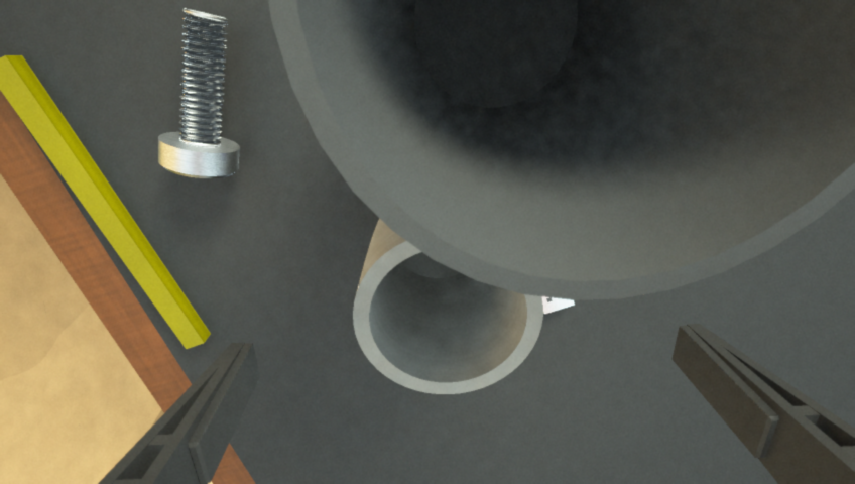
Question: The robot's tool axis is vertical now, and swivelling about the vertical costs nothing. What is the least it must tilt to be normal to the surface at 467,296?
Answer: 88 deg

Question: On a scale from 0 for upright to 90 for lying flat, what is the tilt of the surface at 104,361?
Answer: 0 deg

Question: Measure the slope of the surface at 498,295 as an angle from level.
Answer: 89 deg

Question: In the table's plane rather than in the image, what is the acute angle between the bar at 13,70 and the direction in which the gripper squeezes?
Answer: 71 deg

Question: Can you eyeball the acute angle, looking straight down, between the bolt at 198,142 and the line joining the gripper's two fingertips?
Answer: 75 deg

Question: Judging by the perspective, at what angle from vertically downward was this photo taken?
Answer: 23 deg

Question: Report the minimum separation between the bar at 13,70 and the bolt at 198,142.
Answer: 1 in

